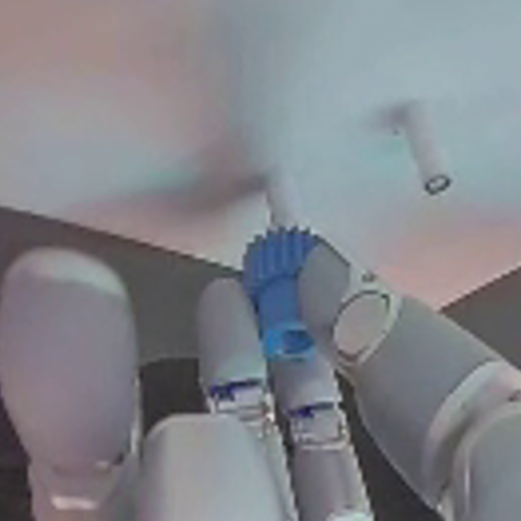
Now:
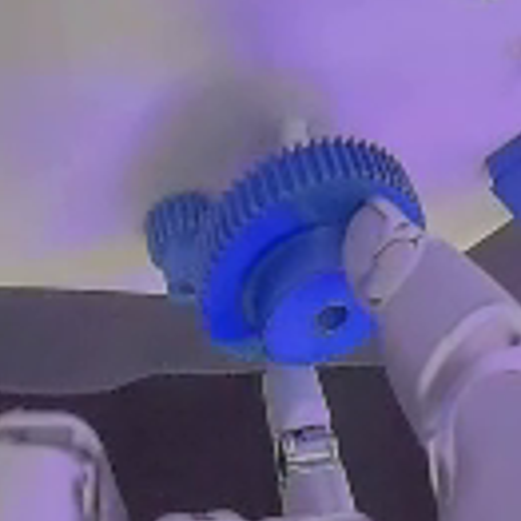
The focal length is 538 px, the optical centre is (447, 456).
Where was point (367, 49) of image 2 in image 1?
[512, 54]
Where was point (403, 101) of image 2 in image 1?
[518, 115]
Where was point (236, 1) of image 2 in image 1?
out of view
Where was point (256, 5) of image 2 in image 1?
out of view
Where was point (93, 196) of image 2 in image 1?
[185, 147]
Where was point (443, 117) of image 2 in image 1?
out of view
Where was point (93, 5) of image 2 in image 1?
out of view
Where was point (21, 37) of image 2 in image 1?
out of view
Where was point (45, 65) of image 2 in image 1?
out of view
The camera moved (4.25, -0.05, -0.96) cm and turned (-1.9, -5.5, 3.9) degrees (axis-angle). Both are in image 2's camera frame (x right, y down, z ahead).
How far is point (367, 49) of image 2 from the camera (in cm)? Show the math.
Same point in image 1: (512, 54)
Lens distortion: too large to triangulate
Depth by eye ≈ 12.4 cm
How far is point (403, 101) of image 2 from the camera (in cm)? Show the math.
Same point in image 1: (518, 115)
Lens distortion: too large to triangulate
Depth by eye ≈ 15.0 cm
